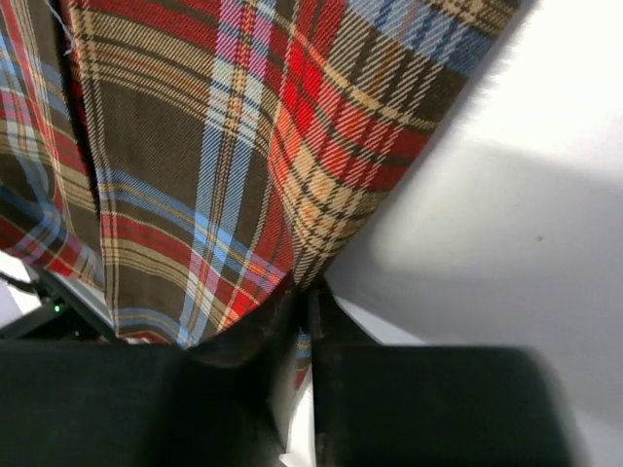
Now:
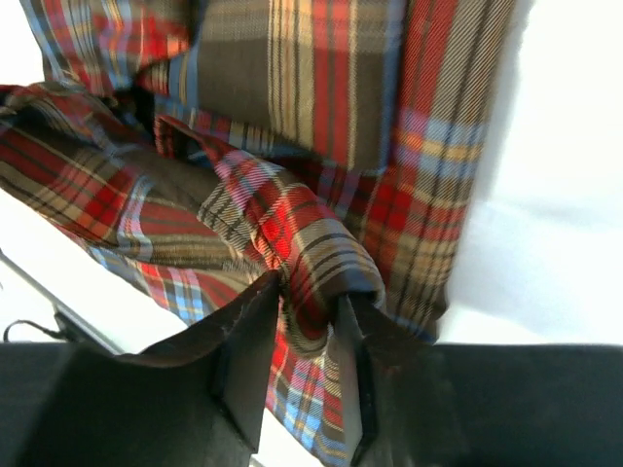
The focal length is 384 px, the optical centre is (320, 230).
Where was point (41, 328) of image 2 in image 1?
[18, 285]
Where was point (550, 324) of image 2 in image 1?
out of view
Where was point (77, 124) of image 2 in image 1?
out of view
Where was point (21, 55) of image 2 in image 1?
out of view
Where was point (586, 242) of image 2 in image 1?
out of view
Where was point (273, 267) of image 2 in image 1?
moved
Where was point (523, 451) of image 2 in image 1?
on the gripper
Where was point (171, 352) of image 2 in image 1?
on the gripper
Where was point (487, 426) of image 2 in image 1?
on the gripper
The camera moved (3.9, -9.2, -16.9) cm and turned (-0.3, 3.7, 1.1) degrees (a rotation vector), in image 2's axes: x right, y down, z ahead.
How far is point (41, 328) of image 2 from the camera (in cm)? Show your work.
In image 1: (18, 285)
Lens distortion: small
With the camera's turn undone = (18, 285) rotated by (0.3, -3.7, -1.1) degrees = (-23, 292)
Shift in x = -23 - 41 = -64 px
Pixels from centre = -23 - 320 = -343 px
Depth = (focal length · move right - pixels from centre · move ahead) / shift = (384 · 3.9 - (-343) · (-16.9)) / (-64) = (1497.6 - 5796.7) / (-64) = -4299.1 / (-64) = 67.2 cm
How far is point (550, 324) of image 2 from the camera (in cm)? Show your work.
In image 1: out of view, so can't triangulate
Depth by eye ≈ 16.4 cm
